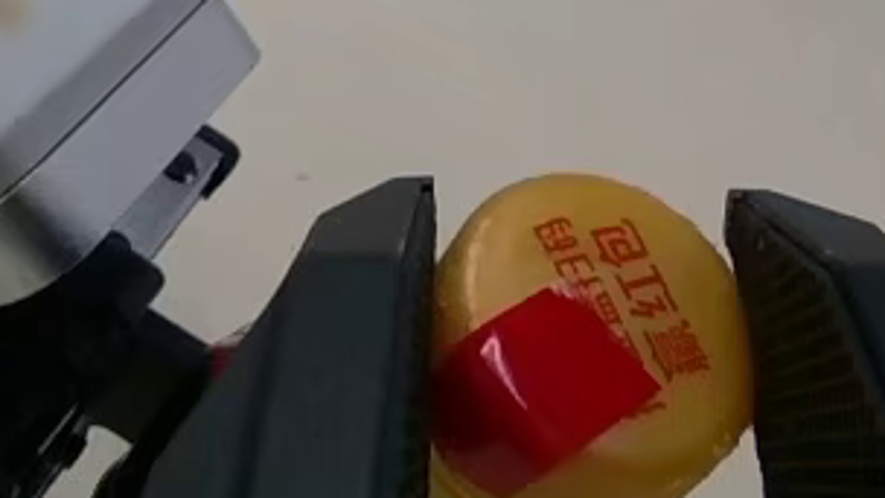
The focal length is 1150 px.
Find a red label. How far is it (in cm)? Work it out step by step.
Position in the image: (542, 380)
Endpoints: (487, 326), (573, 454)
Size in pixels = sqrt((573 - 487)**2 + (454 - 326)**2) = 154 px
Real size ~ 1.1 cm
Distance = focal length * real size / size in pixels = 1150 * 1.1 / 154 = 8.2 cm
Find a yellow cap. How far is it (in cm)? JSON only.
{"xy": [569, 240], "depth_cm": 9.1}
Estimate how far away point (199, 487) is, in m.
0.063
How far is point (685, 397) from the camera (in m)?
0.084
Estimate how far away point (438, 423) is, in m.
0.085
